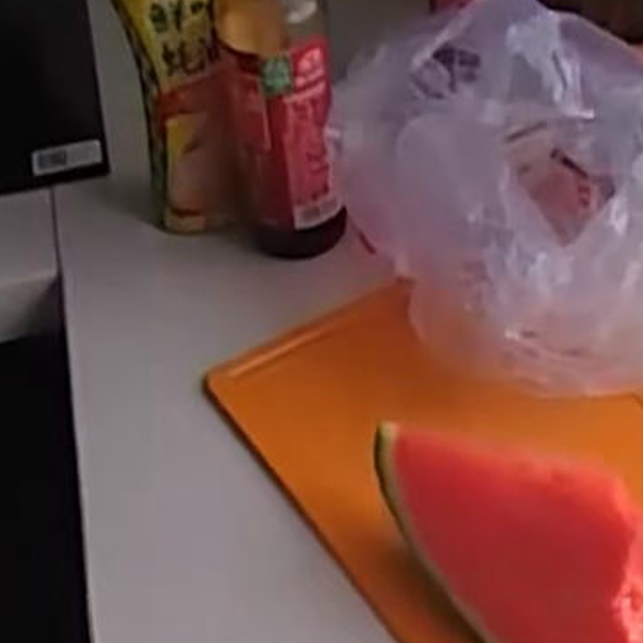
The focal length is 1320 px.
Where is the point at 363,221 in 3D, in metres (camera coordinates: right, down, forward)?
(0.025, -0.058, 0.782)

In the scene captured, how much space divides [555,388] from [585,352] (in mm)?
26

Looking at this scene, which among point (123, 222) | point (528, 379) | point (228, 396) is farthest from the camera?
point (123, 222)

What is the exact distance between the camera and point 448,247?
0.715 meters

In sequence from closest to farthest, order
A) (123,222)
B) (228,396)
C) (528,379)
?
1. (528,379)
2. (228,396)
3. (123,222)

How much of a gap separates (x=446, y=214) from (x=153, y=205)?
23.1cm

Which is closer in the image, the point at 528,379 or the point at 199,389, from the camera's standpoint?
the point at 528,379

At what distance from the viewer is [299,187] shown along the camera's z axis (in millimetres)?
798

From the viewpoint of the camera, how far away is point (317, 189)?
0.793m

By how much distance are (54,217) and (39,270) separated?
0.039m

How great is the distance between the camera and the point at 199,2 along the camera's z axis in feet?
2.482

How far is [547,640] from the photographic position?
0.582 meters

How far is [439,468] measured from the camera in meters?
0.616

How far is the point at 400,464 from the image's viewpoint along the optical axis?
2.069ft

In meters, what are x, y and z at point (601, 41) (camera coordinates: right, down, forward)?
(0.149, -0.147, 0.711)

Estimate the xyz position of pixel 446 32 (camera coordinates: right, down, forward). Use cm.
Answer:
(6.9, -15.8, 74.1)

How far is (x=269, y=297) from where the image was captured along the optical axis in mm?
816

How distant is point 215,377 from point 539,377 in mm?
195

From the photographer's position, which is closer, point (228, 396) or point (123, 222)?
point (228, 396)

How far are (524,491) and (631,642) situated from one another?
8.1cm

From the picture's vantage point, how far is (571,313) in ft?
2.252

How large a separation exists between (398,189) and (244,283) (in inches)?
5.26

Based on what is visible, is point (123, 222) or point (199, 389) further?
point (123, 222)
